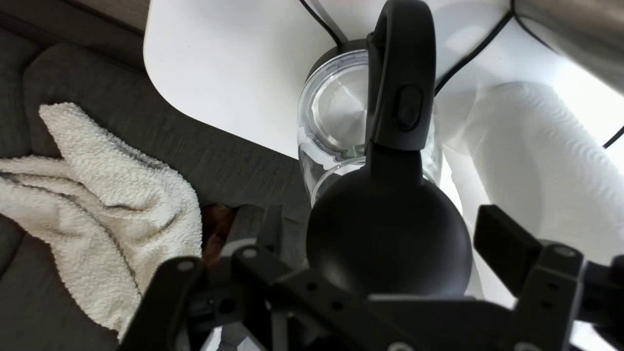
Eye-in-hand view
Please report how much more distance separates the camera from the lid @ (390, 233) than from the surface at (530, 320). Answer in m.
roughly 0.151 m
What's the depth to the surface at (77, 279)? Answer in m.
roughly 1.104 m
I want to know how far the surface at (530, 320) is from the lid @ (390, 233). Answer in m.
roughly 0.151 m
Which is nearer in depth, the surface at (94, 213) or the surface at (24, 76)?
the surface at (24, 76)
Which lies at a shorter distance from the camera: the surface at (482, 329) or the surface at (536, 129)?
the surface at (482, 329)
